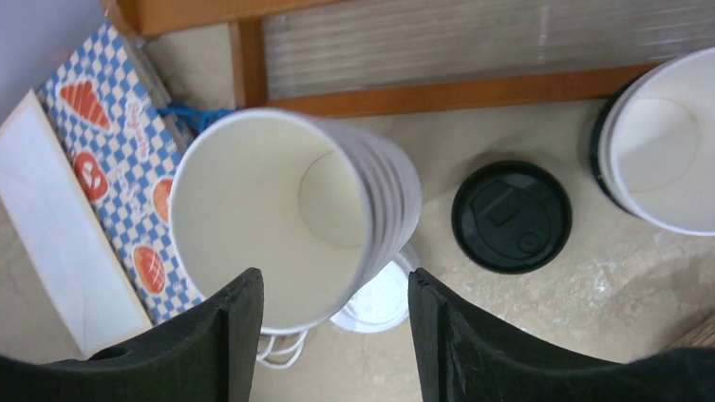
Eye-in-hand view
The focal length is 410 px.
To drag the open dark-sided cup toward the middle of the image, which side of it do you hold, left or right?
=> left
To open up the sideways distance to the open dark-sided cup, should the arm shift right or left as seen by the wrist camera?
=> left
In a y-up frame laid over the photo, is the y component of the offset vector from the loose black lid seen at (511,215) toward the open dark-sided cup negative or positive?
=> positive
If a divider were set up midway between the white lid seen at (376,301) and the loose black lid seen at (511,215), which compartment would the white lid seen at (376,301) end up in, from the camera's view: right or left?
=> left
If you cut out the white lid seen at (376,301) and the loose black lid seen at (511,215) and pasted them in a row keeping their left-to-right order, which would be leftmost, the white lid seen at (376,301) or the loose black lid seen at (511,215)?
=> the white lid
